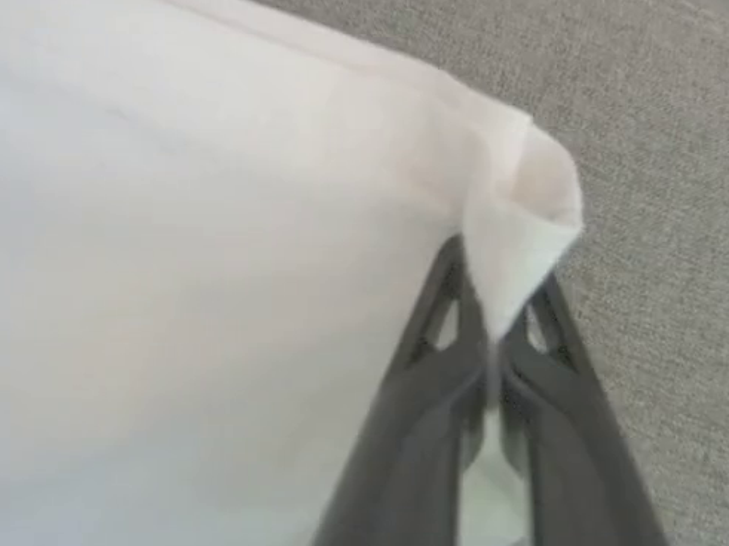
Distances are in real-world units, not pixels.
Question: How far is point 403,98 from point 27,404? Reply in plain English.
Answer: The 3D distance between point 403,98 and point 27,404 comes to 83 mm.

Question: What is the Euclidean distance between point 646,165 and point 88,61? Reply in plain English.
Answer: The estimated distance from point 88,61 to point 646,165 is 111 mm.

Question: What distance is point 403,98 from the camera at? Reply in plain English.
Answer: The camera is separated from point 403,98 by 123 mm.

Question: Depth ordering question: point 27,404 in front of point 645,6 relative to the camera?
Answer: Yes

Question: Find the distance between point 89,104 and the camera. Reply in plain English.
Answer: In this image, the depth of point 89,104 is roughly 137 mm.

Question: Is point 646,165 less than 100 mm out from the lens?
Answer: No

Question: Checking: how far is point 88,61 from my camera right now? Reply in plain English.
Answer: From where the picture was taken, point 88,61 is about 135 mm away.

